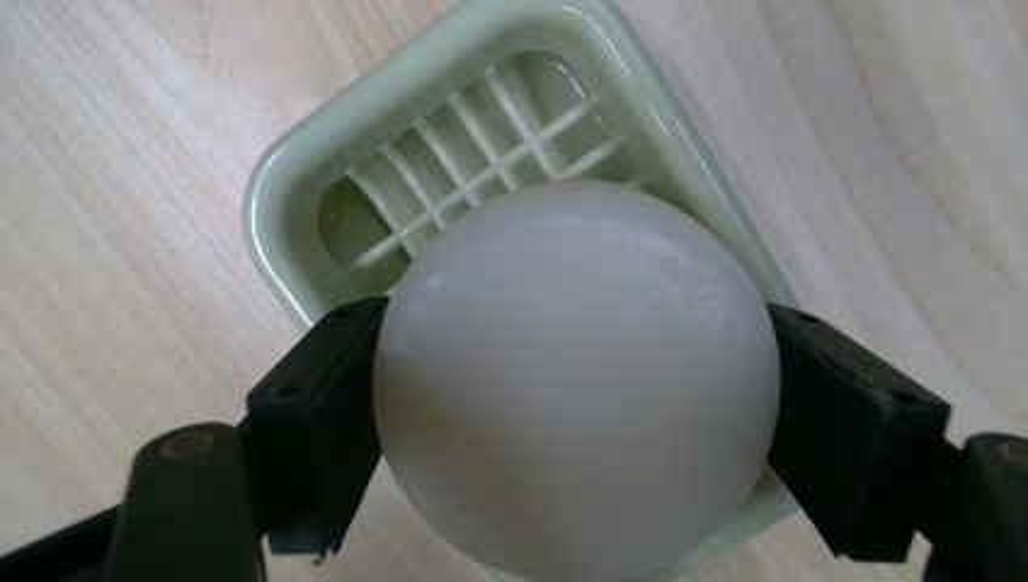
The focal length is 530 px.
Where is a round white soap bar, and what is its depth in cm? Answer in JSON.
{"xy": [575, 367], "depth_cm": 7.4}
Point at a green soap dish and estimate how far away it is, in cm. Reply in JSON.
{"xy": [520, 100], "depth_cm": 11.5}
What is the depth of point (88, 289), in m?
0.137
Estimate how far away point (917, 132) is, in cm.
12.5
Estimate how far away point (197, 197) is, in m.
0.132
